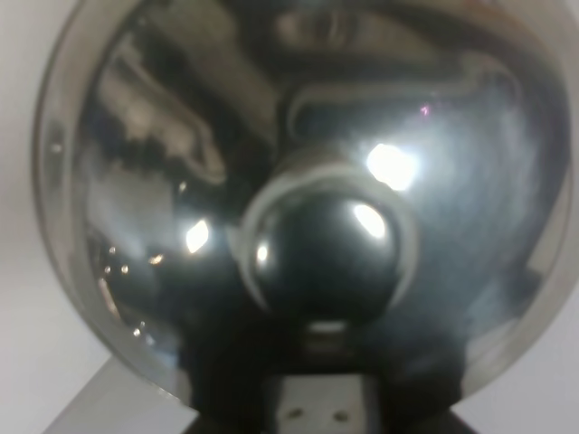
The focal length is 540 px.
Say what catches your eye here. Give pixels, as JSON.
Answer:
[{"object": "round knob", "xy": [321, 250]}]

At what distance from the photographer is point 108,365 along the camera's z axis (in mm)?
334

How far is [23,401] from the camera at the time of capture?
0.307 m

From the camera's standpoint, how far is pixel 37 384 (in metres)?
0.304

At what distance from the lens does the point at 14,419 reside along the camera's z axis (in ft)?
1.027

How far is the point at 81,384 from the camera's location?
1.092 ft

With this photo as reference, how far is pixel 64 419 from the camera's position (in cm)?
35.0

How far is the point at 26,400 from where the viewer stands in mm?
309

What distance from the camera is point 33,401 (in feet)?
1.029
